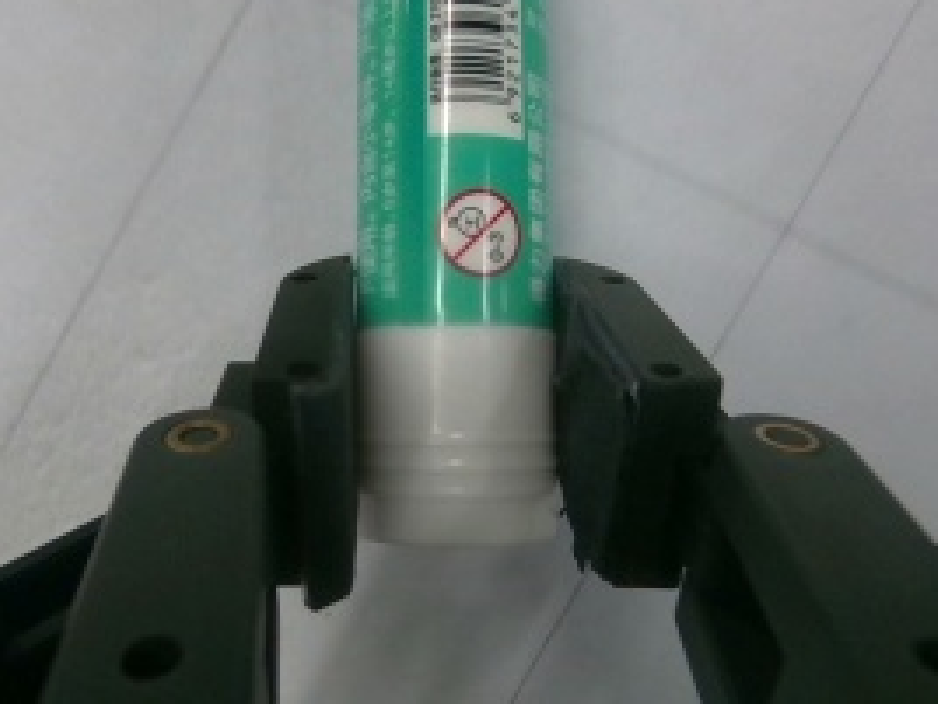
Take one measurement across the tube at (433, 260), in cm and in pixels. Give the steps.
Actual size ≈ 2.1 cm
Endpoints: (360, 262), (549, 259)
Size in pixels = √((549 - 360)² + (262 - 259)²) = 189 px
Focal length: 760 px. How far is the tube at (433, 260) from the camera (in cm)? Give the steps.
Distance = focal length · actual size / size in pixels = 760 · 2.1 / 189 = 8.4 cm
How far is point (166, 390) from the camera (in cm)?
12.6
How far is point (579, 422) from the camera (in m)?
0.08
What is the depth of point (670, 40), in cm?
11.4
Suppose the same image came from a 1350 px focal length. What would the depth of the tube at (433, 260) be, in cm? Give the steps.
Distance = focal length · actual size / size in pixels = 1350 · 2.1 / 189 = 15.0 cm
